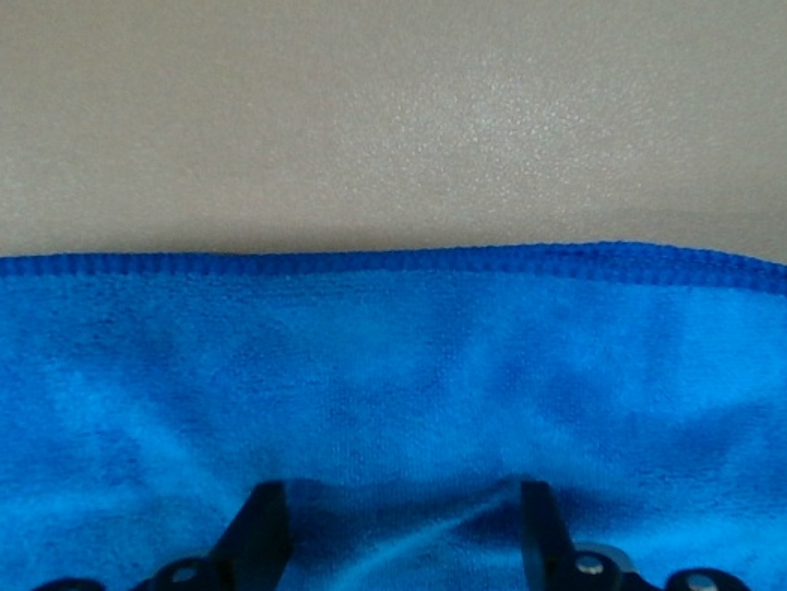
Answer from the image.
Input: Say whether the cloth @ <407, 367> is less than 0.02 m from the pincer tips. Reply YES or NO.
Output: NO.
